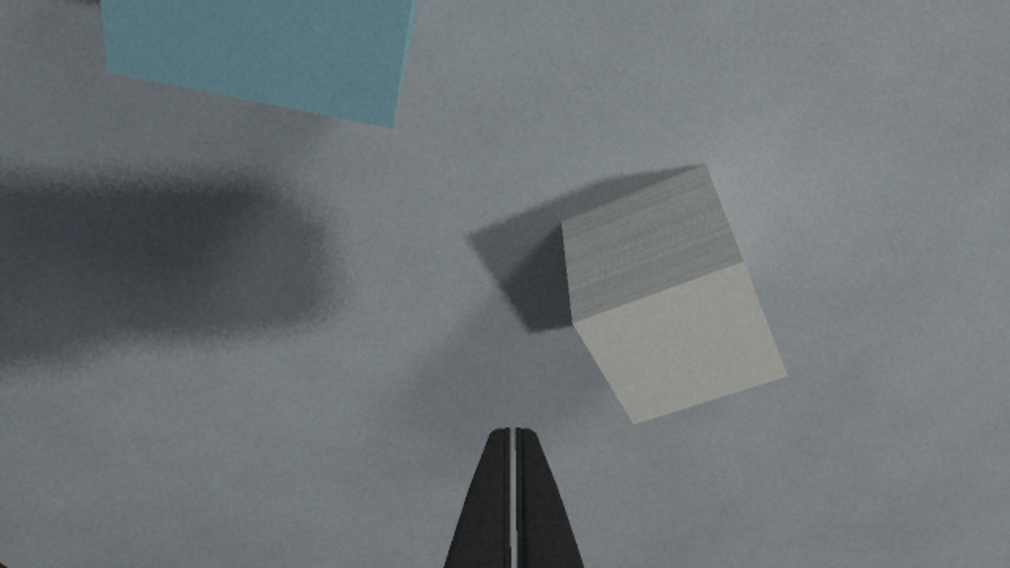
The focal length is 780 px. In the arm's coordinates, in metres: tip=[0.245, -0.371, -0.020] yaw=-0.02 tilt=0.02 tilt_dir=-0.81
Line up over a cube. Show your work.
Cube: pixel (666, 298)
Where the gripper would land: (508, 203)
Gap right in the picture ≈ 0.034 m
Gap up in the picture ≈ 0.002 m
Picture right, in the arm's axes = (cos(yaw), sin(yaw)) = (cos(-0.02), sin(-0.02)) = (1.000, -0.020)
Picture up, in the arm's axes = (-sin(yaw), cos(yaw)) = (0.020, 1.000)
Move = gap right * picture right + gap up * picture up = 0.034 * (1.000, -0.020) + 0.002 * (0.020, 1.000) = (0.034, 0.001) m
Goal = tip + move = (0.245, -0.371) + (0.034, 0.001) = (0.279, -0.370) m
Length of the move = sqrt(0.034^2 + 0.001^2) = 0.034 m
Already lined up (within 0.02 m)? 0.034 >= 0.02, so no
